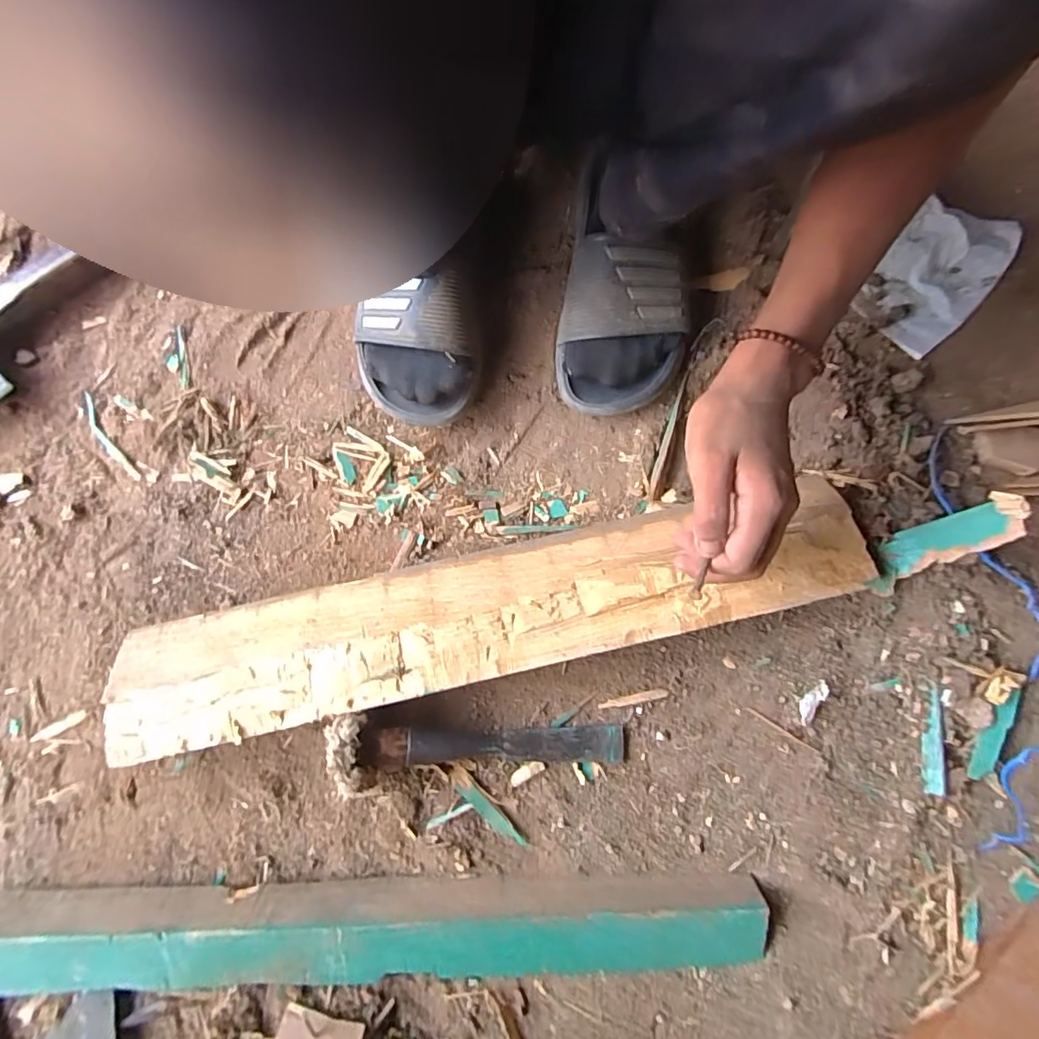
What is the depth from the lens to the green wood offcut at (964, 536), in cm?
37.0
